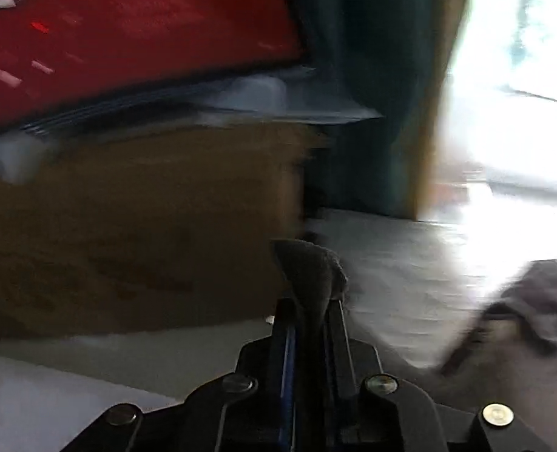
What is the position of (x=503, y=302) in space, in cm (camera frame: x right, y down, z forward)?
(16.6, 5.9, 23.6)

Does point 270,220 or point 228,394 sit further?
point 270,220

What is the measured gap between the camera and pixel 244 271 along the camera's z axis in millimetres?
192

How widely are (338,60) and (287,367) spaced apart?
187 mm

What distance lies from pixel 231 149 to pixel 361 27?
112 mm

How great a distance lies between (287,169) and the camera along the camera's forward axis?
0.543ft

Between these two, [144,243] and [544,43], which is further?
[544,43]

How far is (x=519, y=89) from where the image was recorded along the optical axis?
1459mm

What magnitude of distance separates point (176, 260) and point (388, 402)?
0.133 meters

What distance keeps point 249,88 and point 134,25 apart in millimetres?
69

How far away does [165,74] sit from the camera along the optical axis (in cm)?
16.4

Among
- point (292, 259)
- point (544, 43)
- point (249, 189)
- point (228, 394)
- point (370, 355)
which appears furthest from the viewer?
point (544, 43)

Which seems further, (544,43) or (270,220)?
(544,43)

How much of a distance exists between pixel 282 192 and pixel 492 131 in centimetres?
176.8

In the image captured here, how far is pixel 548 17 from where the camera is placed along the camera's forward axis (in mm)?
1202

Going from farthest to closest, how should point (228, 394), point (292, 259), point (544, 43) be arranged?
point (544, 43), point (292, 259), point (228, 394)

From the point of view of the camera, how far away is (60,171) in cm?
14.1

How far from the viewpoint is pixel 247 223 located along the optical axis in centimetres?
17.5

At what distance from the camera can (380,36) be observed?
0.612ft

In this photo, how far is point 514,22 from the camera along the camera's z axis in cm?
128.3

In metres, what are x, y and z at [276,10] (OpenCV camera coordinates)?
(-0.003, -0.124, 0.188)

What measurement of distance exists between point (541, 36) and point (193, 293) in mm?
1925

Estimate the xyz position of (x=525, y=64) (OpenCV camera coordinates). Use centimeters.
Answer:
(117.9, -78.5, 138.3)
